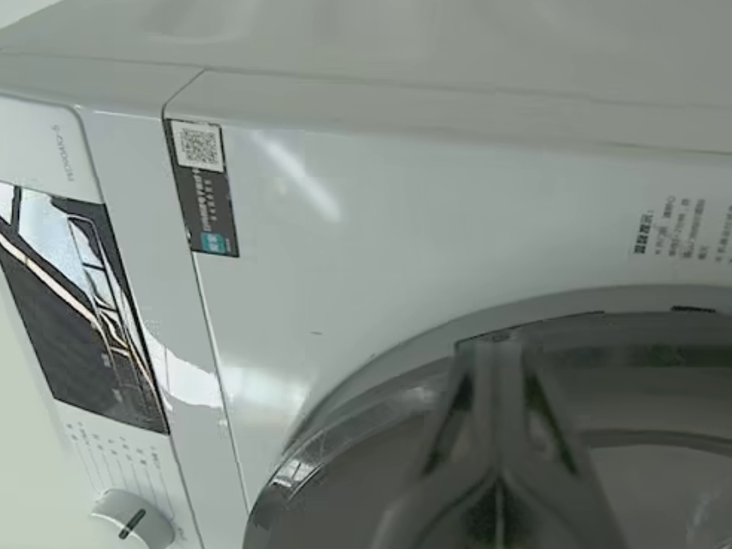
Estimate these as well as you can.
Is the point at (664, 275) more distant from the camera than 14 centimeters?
Yes.

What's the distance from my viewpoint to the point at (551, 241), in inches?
Roughly 12.7 inches.

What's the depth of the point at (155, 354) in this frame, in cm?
Roughly 42.2 centimeters.

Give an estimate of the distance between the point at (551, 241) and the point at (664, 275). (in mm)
Roughly 54 millimeters.

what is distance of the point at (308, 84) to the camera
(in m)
Roughly 0.353 meters.

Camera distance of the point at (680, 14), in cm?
Roughly 47.3 centimeters.

